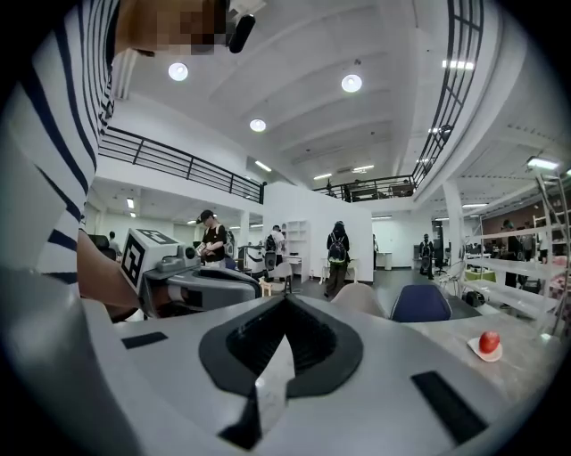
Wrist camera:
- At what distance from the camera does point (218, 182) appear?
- 396.4 centimeters
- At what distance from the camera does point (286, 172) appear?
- 655.8 centimeters
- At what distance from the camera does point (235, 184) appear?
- 436.9 centimeters
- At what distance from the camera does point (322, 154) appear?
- 599.8 centimeters
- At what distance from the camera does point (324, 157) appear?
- 624.3 centimeters
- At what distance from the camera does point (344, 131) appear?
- 452.9 centimeters
